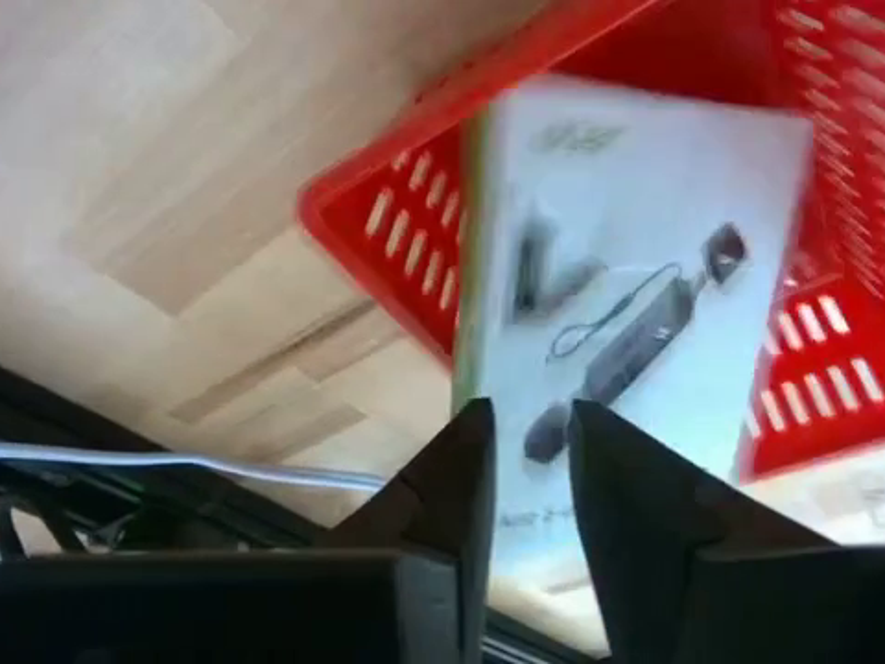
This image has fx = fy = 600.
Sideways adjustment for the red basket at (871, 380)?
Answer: right by 108 mm
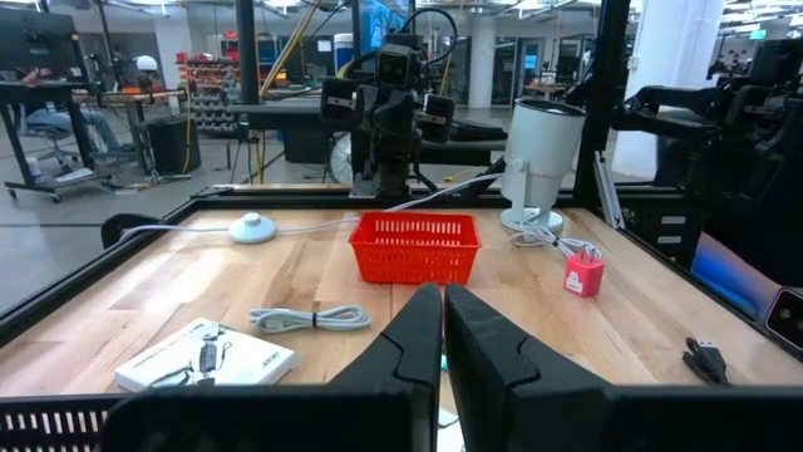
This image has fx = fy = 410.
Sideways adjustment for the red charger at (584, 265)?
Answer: right by 200 mm
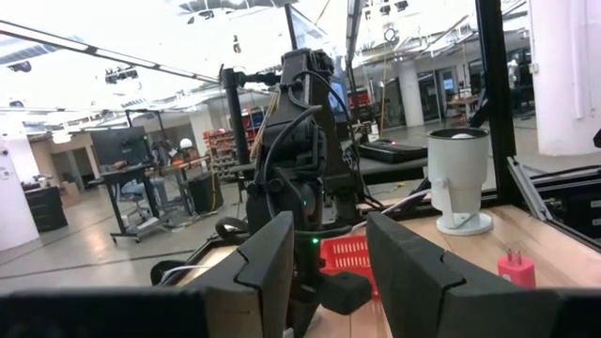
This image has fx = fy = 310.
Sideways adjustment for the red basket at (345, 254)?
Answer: right by 60 mm
